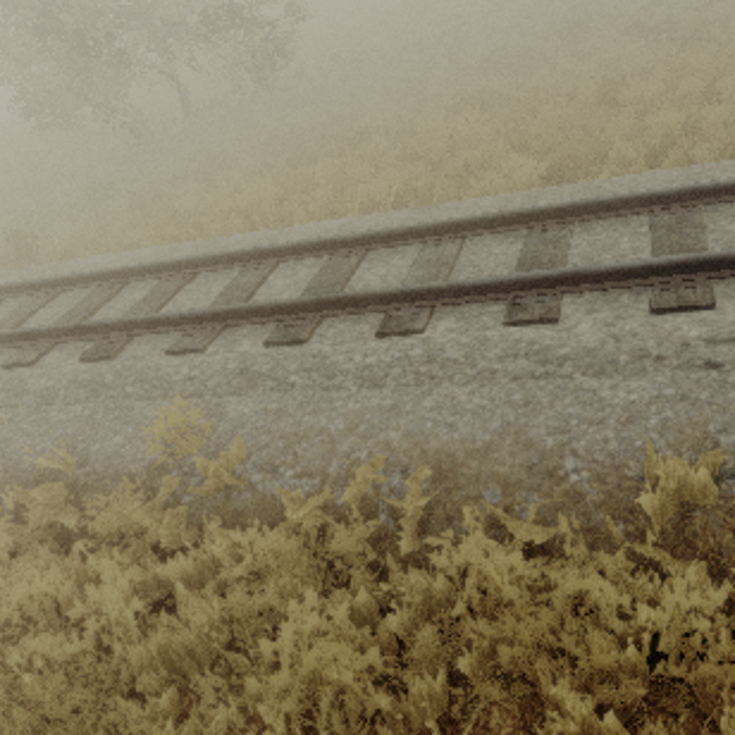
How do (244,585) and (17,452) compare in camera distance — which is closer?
(244,585)

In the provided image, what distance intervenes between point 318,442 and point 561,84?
1106 centimetres

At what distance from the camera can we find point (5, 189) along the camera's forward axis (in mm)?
20332

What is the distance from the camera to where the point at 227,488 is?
5.68 m

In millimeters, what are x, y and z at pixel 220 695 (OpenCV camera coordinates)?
(-900, 1999, 4452)

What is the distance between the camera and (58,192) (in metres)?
18.0

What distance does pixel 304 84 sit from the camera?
21321mm

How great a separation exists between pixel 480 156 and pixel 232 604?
8347 mm

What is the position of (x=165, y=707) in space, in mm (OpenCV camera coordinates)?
(-1198, 2013, 4300)

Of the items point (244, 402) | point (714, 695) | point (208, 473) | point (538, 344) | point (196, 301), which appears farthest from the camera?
point (196, 301)

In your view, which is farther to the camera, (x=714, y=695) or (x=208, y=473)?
(x=208, y=473)

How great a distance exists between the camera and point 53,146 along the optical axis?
24.1 metres

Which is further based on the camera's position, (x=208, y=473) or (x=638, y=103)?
(x=638, y=103)

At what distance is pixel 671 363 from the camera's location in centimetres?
548

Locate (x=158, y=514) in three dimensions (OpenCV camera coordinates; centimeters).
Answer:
(-161, 114, 568)

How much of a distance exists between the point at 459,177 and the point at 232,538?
26.4ft

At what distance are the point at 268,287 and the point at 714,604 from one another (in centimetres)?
562

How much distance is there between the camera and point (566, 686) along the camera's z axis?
3522 millimetres

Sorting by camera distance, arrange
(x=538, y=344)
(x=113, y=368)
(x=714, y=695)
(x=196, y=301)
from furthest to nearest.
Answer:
(x=196, y=301) → (x=113, y=368) → (x=538, y=344) → (x=714, y=695)

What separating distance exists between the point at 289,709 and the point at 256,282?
17.2 ft

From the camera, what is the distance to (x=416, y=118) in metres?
14.3

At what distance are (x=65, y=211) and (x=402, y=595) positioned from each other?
13.9 metres

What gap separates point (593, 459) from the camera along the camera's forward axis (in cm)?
492
